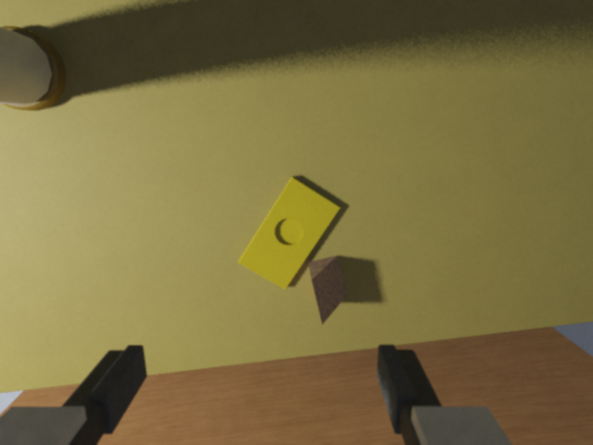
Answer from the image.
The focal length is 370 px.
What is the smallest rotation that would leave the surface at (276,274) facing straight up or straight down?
0°.
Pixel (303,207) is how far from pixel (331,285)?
109 mm.
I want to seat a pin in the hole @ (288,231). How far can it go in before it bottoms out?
6 mm.
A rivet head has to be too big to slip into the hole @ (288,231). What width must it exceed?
37 mm.
